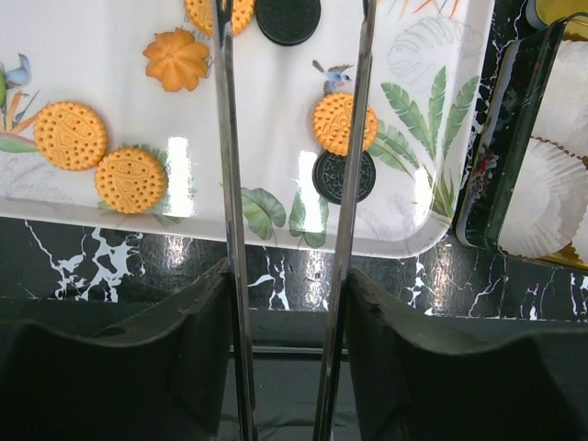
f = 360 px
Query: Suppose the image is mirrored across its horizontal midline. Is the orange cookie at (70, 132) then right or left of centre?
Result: left
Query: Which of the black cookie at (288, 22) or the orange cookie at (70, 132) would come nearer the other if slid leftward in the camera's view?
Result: the black cookie
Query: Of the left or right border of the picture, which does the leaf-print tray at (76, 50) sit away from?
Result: right
